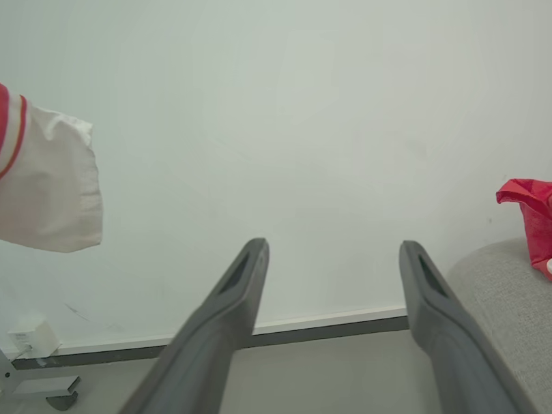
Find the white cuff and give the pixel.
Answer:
[39, 175]

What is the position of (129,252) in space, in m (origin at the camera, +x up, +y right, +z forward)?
(-0.106, -0.333, 0.835)

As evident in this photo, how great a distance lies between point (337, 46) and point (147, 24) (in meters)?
0.333

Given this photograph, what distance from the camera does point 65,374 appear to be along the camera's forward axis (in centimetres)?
97.9

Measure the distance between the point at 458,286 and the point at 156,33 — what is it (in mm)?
648

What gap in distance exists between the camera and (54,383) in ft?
2.770

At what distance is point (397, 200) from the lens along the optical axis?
648 millimetres

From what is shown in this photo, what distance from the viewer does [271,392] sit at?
0.714m

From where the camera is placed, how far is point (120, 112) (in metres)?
0.713

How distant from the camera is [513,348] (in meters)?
0.265

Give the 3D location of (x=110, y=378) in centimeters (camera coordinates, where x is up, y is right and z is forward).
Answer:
(-45.3, -43.2, 92.4)

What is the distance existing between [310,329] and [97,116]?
646 mm

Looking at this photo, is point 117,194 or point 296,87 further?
point 117,194

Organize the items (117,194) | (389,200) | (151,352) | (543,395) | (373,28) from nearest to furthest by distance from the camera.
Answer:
(543,395), (373,28), (389,200), (117,194), (151,352)

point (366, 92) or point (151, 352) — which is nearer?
point (366, 92)

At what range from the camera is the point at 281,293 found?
0.791 m

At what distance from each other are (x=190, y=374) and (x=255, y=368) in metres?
0.811

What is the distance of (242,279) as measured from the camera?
0.301 feet
